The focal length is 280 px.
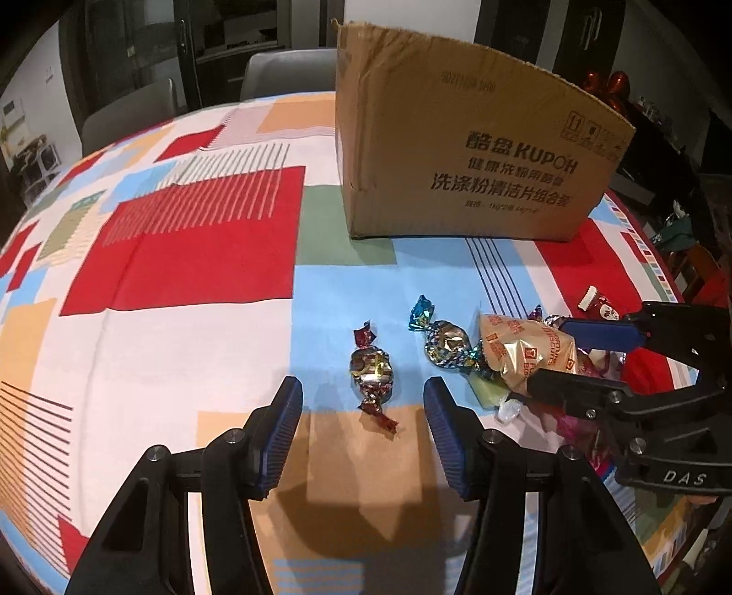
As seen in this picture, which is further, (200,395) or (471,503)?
(200,395)

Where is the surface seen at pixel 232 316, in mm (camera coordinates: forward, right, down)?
(167, -84, 4)

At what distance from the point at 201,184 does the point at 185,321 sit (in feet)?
0.596

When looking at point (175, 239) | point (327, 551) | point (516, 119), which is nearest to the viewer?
point (327, 551)

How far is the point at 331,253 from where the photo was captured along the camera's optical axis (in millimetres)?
200

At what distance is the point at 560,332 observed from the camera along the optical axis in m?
0.131

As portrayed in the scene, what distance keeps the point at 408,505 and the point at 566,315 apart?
0.606 ft

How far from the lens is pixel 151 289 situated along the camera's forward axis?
175 millimetres

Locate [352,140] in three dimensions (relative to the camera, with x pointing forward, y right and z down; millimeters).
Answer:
(144, -6, -101)

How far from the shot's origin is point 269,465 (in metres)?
0.069

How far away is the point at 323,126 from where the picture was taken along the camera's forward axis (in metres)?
0.339

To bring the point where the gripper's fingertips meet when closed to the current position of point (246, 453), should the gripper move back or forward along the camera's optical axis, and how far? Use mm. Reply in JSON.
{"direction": "back", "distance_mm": 61}

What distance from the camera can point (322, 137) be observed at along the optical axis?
1.035 feet

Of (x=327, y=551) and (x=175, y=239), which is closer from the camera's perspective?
(x=327, y=551)

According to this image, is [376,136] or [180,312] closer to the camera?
[376,136]

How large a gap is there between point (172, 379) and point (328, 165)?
250 mm

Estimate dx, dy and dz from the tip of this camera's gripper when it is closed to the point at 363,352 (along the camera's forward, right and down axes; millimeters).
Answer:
(15, 1, -13)

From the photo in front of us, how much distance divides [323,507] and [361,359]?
0.080 metres

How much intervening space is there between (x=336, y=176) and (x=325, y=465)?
25.1 cm

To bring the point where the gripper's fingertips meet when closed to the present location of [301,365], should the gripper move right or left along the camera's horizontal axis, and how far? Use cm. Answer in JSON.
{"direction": "left", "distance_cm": 3.4}

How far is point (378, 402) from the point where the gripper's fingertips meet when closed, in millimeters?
16

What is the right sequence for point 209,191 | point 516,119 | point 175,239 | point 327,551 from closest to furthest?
point 327,551 → point 516,119 → point 175,239 → point 209,191

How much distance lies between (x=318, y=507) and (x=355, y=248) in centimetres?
17.0

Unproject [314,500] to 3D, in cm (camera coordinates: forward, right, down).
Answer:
(11.6, -2.4, 9.3)

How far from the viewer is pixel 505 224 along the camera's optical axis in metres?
0.207

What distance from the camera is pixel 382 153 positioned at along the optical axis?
14.4cm

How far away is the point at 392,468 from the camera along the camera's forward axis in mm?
127
